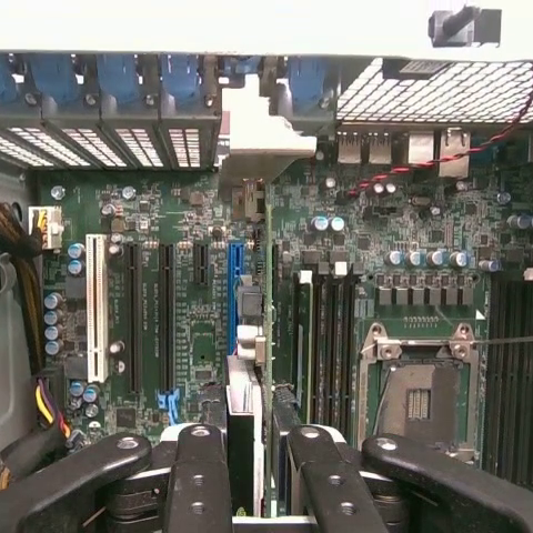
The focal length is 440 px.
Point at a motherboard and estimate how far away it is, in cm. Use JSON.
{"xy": [383, 267], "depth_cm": 26.7}
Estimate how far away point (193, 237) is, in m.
0.263
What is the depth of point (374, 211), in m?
0.251
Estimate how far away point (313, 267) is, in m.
0.261
